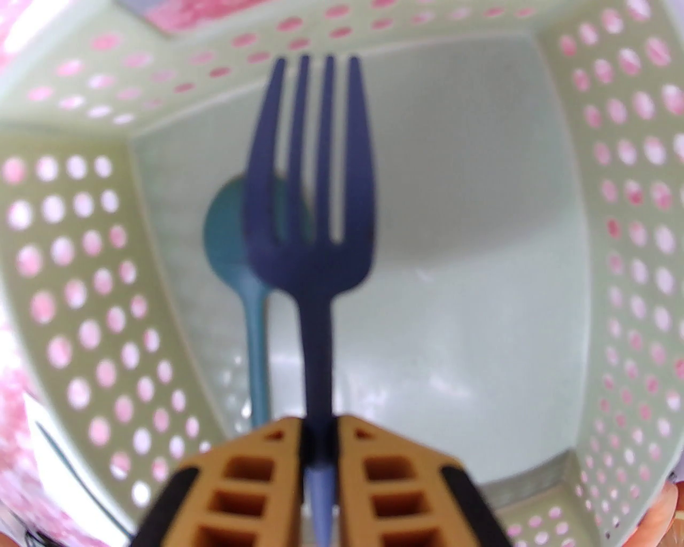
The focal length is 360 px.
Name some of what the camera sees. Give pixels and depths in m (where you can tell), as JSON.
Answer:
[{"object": "green basket", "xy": [80, 267], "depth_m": 0.102}, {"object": "spoon", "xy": [235, 240]}, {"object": "fork", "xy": [316, 267], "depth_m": 0.063}]

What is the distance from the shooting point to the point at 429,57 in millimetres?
119

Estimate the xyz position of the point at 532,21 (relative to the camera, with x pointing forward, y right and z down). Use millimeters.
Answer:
(99, 88, -98)

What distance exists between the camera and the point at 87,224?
0.358 ft

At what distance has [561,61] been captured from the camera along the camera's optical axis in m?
0.10

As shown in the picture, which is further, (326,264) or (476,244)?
(476,244)

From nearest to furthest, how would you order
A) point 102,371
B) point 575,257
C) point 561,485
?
point 102,371, point 575,257, point 561,485

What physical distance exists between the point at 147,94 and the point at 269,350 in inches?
4.50

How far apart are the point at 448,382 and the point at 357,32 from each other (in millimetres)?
146

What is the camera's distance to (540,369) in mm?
137

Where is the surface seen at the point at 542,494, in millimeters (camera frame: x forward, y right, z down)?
(151, 144, 154)

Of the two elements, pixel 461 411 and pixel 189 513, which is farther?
pixel 461 411

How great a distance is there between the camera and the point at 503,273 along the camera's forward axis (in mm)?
131

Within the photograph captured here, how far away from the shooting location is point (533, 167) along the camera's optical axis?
0.397ft

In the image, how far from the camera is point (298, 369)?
0.486 ft

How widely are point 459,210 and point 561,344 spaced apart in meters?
0.08

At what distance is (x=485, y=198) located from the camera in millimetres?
127

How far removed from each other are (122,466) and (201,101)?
145 millimetres
